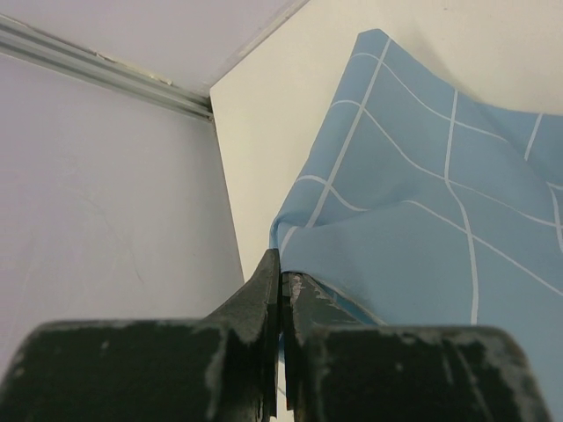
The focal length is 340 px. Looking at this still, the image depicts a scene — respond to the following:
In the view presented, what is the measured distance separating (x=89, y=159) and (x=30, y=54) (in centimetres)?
15.3

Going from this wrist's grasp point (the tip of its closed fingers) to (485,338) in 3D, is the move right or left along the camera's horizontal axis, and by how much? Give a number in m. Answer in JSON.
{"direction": "right", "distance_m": 0.022}

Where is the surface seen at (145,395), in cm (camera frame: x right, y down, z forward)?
(-1.2, 1.6, 3.0)

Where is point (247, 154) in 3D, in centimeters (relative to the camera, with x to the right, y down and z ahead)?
(-6.3, -9.1, 55.7)

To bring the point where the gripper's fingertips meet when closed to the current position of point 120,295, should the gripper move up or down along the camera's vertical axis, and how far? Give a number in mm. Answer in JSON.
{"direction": "down", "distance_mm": 93}

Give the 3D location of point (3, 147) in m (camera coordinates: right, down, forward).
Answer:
(-0.336, -0.075, 0.402)

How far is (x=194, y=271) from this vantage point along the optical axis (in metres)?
0.547

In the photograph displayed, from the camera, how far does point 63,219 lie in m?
0.428

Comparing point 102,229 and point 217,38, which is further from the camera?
point 217,38

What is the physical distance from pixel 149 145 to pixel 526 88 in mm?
510

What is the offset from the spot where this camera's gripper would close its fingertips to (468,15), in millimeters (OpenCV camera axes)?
(193, -224, 207)

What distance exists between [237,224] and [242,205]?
0.107 feet

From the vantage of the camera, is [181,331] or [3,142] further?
[3,142]

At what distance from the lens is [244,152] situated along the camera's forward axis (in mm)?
564

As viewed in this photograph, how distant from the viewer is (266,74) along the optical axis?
0.543 m

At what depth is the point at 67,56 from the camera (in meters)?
0.475

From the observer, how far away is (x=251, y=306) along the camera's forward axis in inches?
3.38

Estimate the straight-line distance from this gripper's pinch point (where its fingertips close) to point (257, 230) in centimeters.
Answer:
38.4

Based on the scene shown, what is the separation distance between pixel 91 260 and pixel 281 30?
0.430m

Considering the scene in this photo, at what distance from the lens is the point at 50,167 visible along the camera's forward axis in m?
0.435

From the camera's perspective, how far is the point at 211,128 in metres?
0.679

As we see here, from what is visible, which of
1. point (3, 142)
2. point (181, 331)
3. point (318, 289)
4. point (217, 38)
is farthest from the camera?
point (217, 38)

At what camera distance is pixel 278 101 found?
0.522 meters

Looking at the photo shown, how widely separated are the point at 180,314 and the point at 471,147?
0.432 m

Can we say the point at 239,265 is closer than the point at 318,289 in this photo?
No

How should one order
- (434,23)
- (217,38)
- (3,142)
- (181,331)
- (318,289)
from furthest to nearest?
1. (217,38)
2. (3,142)
3. (434,23)
4. (318,289)
5. (181,331)

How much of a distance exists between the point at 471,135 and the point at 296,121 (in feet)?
0.852
